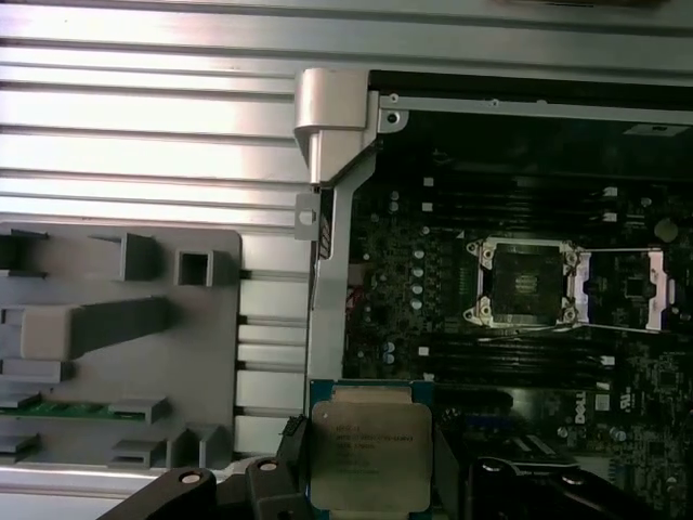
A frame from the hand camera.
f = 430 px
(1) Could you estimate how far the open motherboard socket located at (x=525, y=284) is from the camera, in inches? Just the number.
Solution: 14.0
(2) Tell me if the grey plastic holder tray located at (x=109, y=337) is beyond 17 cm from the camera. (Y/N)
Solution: Y
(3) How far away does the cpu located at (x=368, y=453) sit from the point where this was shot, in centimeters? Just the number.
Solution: 15.0
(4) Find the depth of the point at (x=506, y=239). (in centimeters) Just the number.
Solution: 35.7
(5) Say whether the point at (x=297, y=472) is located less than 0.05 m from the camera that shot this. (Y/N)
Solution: N
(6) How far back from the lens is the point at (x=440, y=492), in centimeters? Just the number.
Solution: 13.8
